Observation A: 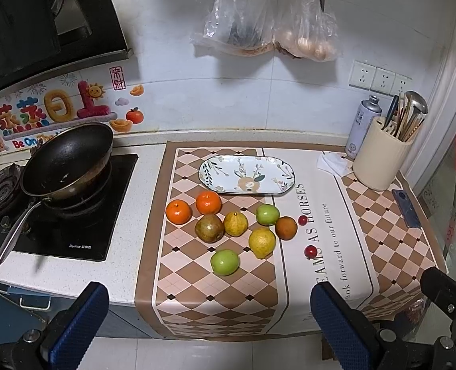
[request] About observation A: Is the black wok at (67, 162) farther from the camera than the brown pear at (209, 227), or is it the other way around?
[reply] When the black wok at (67, 162) and the brown pear at (209, 227) are compared by camera distance, the farther is the black wok.
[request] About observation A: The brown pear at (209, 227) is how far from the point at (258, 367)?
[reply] The segment joining the point at (258, 367) and the brown pear at (209, 227) has a length of 0.921m.
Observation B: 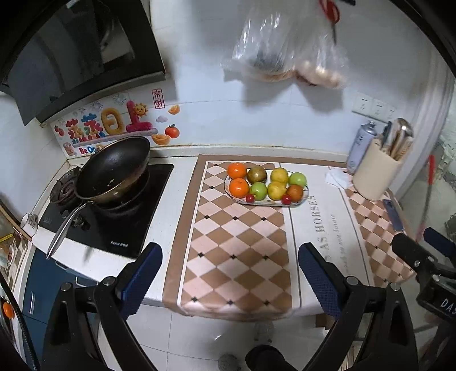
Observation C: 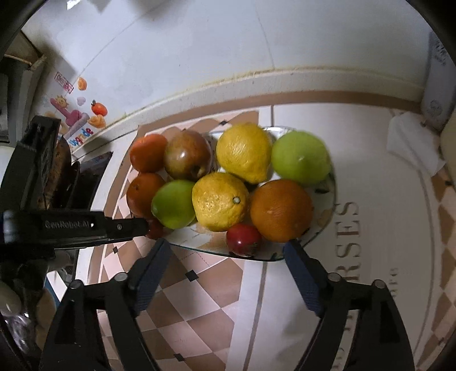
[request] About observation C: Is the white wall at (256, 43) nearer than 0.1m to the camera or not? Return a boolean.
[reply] False
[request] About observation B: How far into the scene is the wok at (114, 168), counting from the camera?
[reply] The distance from the camera to the wok at (114, 168) is 0.579m.
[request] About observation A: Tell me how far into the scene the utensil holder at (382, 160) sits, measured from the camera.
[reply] The distance from the camera to the utensil holder at (382, 160) comes out to 0.649m.
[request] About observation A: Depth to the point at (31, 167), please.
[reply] The estimated depth of the point at (31, 167) from the camera is 0.577m.
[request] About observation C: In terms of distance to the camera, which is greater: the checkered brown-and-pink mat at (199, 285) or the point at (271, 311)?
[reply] From the camera's viewpoint, the farther of the checkered brown-and-pink mat at (199, 285) and the point at (271, 311) is the checkered brown-and-pink mat at (199, 285).
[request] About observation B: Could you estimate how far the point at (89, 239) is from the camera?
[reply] Along the camera's viewing axis, the point at (89, 239) is 0.445m out.
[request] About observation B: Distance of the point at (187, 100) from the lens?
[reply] The range from the camera to the point at (187, 100) is 0.552m.
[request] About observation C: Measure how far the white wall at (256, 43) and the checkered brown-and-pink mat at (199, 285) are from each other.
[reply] A straight line from the white wall at (256, 43) to the checkered brown-and-pink mat at (199, 285) would be 0.357m long.
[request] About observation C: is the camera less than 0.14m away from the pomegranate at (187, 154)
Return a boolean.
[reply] False
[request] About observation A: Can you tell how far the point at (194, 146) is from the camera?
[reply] Looking through the camera, the point at (194, 146) is about 0.841m away.
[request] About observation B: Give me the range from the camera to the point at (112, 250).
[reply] Along the camera's viewing axis, the point at (112, 250) is 0.427m out.
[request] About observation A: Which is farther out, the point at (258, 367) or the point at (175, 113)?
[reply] Out of the point at (258, 367) and the point at (175, 113), the one further from the camera is the point at (258, 367).
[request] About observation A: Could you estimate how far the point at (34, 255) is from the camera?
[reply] The point at (34, 255) has a depth from the camera of 0.510m.
